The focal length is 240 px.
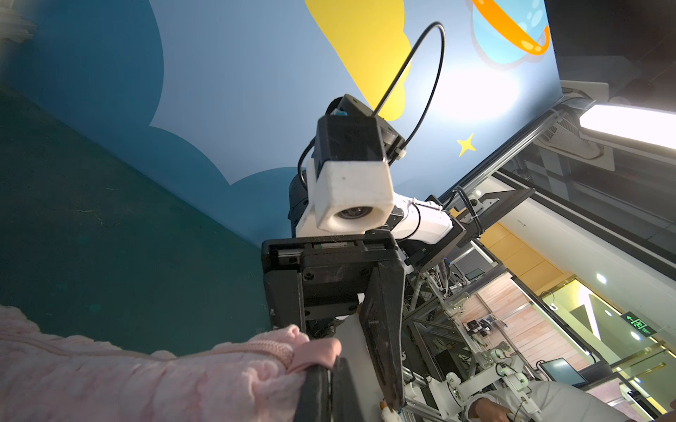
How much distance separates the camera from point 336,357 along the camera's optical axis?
9.0 centimetres

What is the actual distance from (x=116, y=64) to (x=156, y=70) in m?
0.069

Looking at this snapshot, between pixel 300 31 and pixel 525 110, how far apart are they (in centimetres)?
60.1

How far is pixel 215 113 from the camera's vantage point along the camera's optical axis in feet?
1.805

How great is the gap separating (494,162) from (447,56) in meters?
0.311

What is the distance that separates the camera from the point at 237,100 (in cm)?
54.7

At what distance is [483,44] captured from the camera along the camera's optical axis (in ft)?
1.756

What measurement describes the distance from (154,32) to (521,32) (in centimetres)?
77.6

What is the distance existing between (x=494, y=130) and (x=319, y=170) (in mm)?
733

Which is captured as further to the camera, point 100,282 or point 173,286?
point 173,286

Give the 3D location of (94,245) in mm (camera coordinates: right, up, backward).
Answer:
(-378, -25, -371)

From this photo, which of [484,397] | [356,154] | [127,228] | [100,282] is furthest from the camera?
[484,397]

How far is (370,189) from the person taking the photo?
3.95 inches

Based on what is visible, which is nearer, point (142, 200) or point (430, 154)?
point (142, 200)

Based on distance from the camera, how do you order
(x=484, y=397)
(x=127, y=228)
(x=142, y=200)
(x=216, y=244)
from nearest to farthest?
(x=127, y=228) → (x=142, y=200) → (x=216, y=244) → (x=484, y=397)

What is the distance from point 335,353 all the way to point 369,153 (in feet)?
0.262

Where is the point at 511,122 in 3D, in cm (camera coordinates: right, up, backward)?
(48.1, 26.7, -63.9)

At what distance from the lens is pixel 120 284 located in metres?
0.366

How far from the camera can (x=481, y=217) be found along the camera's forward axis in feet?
2.015

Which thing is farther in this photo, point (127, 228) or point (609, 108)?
point (609, 108)

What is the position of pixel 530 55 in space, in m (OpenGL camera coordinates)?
(0.462, 0.382, -0.554)

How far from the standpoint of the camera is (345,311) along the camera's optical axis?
0.645 feet

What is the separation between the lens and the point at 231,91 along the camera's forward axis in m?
0.535
